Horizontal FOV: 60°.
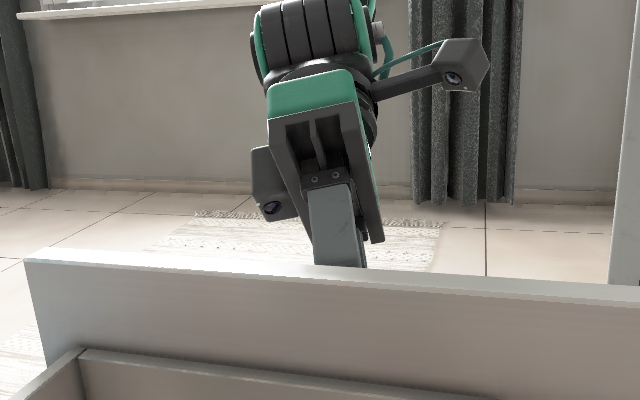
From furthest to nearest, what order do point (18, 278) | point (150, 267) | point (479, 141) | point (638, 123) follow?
point (479, 141)
point (18, 278)
point (638, 123)
point (150, 267)

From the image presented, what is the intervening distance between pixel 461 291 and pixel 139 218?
8.577 ft

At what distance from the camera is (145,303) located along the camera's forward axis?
0.24m

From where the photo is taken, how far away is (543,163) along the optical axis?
2497 millimetres

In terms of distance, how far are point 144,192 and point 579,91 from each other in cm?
226.7

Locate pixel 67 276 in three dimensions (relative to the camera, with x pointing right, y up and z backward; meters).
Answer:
(-0.115, -0.035, -0.251)

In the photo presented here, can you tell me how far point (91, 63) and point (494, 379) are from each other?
3.16 m

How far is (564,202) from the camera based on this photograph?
8.248 feet

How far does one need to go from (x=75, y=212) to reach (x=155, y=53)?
2.991 feet

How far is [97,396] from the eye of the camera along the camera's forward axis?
0.26m

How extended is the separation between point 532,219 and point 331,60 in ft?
7.24

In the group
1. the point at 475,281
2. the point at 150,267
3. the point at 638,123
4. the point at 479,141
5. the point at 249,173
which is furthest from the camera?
the point at 249,173

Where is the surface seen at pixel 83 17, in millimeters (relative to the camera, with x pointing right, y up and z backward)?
(-1248, 963, -2908)

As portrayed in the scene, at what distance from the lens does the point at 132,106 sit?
2986 mm

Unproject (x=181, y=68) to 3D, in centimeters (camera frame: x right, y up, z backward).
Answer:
(-71.4, 67.8, -284.2)

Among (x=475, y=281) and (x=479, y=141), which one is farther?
(x=479, y=141)

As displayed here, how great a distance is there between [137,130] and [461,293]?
3.04 meters

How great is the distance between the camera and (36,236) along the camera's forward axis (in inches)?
97.42

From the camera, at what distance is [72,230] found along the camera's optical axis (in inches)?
99.56

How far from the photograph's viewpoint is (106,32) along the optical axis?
2897mm

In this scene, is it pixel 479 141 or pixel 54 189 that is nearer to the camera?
pixel 479 141

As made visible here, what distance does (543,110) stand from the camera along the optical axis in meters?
2.43

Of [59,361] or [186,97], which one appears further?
[186,97]
